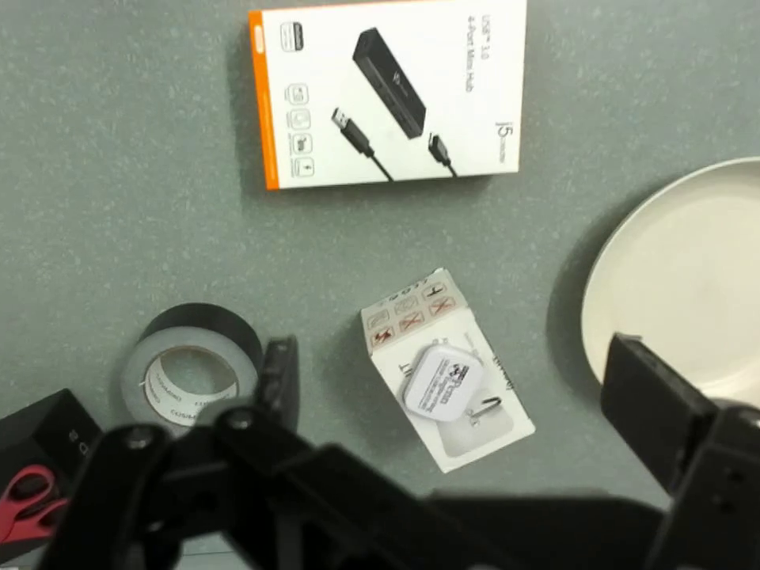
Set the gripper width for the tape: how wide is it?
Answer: about 5.0 inches
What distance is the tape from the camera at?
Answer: about 18.9 inches
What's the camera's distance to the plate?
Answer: about 20.7 inches
